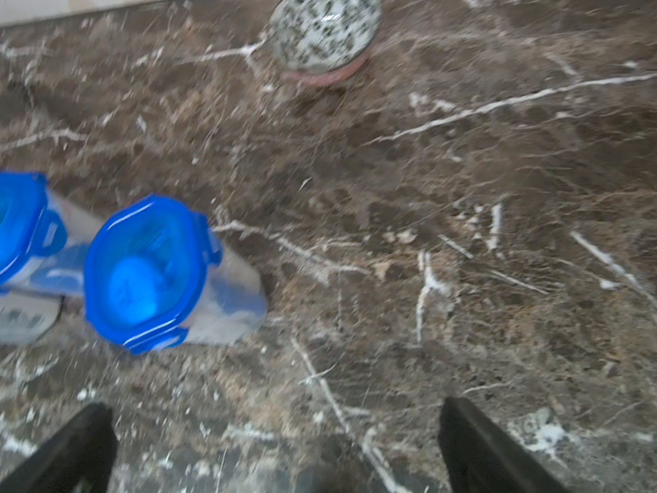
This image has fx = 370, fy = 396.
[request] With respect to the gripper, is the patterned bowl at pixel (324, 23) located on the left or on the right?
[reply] right
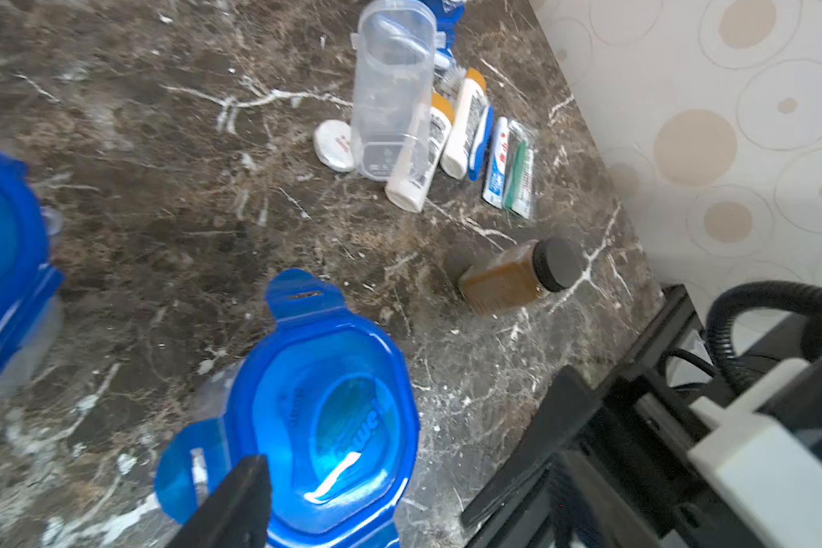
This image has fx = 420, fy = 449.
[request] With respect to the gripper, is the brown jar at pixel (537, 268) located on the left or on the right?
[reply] right
